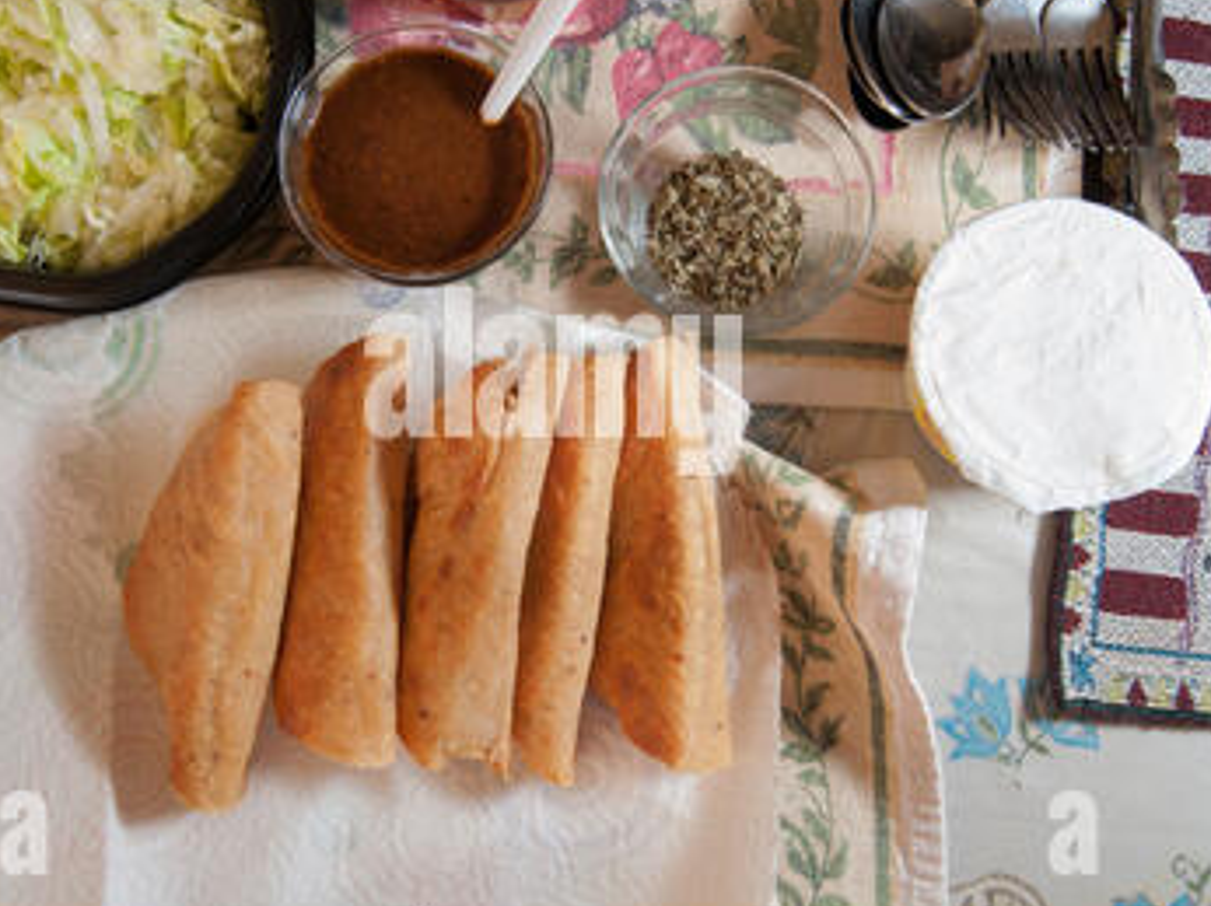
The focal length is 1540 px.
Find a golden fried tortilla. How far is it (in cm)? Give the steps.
Position in the image: (666, 575)
Edges: (659, 341), (673, 767)
Apparent size = sqrt((673 - 659)**2 + (767 - 341)**2) = 426 px
Real size ~ 15.0 cm
Distance = focal length * real size / apparent size = 1540 * 15.0 / 426 = 54.2 cm
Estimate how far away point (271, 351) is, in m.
0.565
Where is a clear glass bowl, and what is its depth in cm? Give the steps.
Position in the image: (768, 141)
Edges: (614, 141), (873, 225)
Apparent size = sqrt((873 - 614)**2 + (225 - 141)**2) = 272 px
Real size ~ 10.6 cm
Distance = focal length * real size / apparent size = 1540 * 10.6 / 272 = 60.0 cm
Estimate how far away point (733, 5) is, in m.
0.597
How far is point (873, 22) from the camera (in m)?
0.582
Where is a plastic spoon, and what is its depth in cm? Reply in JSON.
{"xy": [558, 1], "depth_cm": 51.4}
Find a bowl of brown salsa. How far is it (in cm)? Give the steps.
Position in the image: (414, 155)
Edges: (285, 124), (544, 190)
Apparent size = sqrt((544 - 285)**2 + (190 - 124)**2) = 267 px
Real size ~ 9.5 cm
Distance = focal length * real size / apparent size = 1540 * 9.5 / 267 = 54.8 cm
